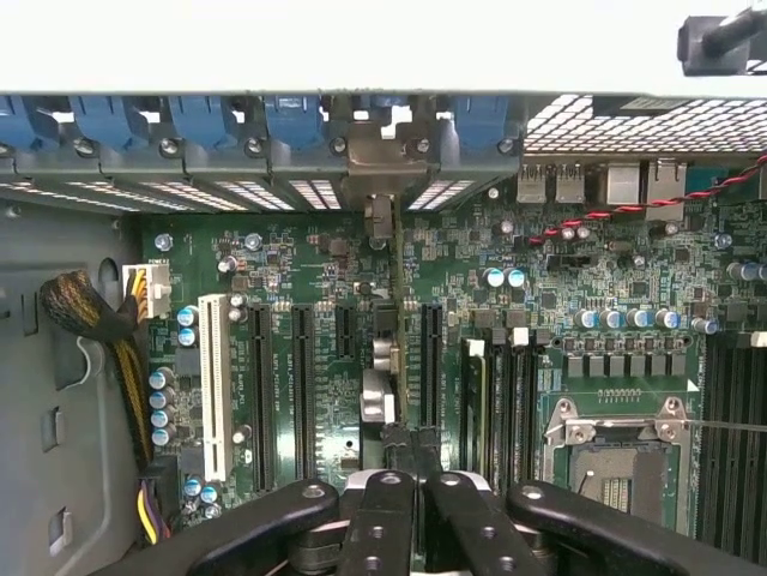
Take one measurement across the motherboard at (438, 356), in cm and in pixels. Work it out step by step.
Physical span ≈ 27.6 cm
Edges: (149, 351), (706, 361)
Span in pixels = √((706 - 149)² + (361 - 351)²) = 557 px
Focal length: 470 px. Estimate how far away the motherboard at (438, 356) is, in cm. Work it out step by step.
Distance = focal length · physical span / span in pixels = 470 · 27.6 / 557 = 23.3 cm
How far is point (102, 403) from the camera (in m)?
0.199
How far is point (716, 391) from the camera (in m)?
0.233
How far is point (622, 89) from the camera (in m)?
0.075
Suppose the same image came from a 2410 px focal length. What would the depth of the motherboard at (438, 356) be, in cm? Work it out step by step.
Distance = focal length · physical span / span in pixels = 2410 · 27.6 / 557 = 119.4 cm
